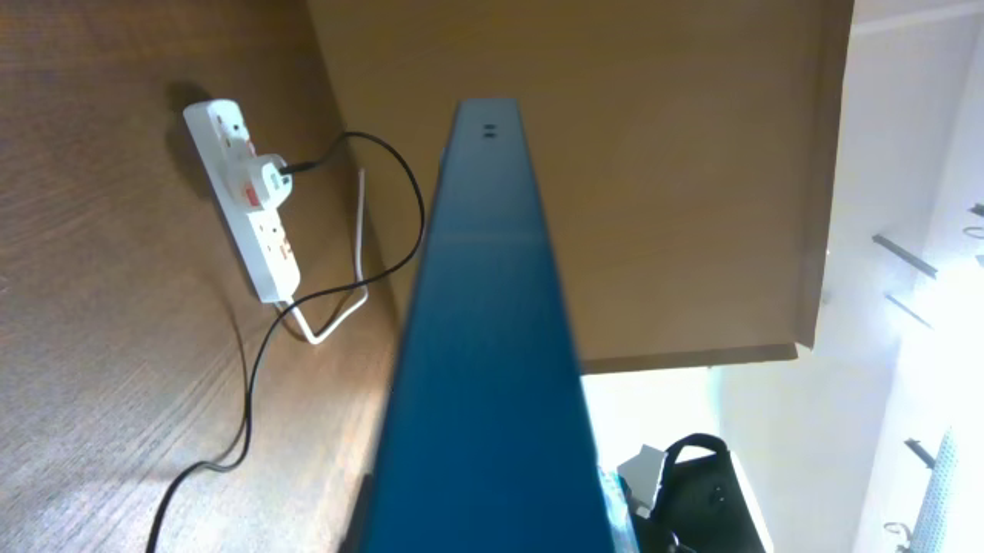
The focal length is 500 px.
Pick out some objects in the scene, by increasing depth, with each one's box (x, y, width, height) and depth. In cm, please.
black bag: [650, 433, 122, 120]; 25.4 cm
white power strip: [184, 100, 116, 203]; 46.0 cm
brown cardboard box: [311, 0, 541, 372]; 81.4 cm

